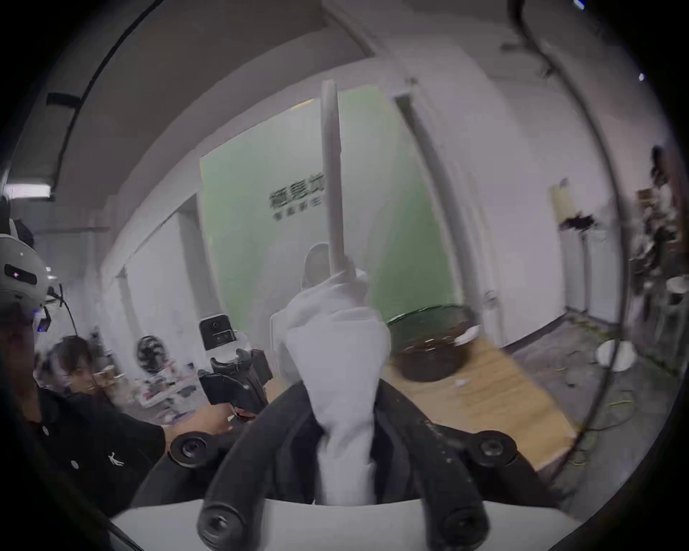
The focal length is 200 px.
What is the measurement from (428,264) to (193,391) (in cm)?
278.0

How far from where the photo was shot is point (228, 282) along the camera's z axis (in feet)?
3.268

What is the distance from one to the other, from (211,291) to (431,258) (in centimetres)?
220.1

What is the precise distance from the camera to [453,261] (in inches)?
34.18

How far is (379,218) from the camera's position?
0.886 metres

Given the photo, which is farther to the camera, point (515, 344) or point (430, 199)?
point (515, 344)

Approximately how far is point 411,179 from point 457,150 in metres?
0.837

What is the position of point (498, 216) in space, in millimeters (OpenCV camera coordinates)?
(1163, -450, 1218)

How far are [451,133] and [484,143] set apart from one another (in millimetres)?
294

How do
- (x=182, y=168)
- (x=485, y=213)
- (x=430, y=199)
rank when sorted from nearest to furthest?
(x=430, y=199) < (x=485, y=213) < (x=182, y=168)

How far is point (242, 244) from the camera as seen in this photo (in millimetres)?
972

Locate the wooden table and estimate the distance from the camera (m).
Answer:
(484, 395), 0.411 m

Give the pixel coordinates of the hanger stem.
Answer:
[331,168]

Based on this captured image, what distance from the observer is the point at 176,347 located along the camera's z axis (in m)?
1.899

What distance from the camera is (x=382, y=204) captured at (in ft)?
2.884

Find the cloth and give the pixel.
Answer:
[342, 357]

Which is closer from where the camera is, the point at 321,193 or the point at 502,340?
the point at 321,193

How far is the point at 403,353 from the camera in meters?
0.577

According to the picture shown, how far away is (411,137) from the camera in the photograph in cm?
83.1

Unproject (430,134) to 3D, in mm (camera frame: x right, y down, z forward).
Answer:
(664, -1096, 1244)
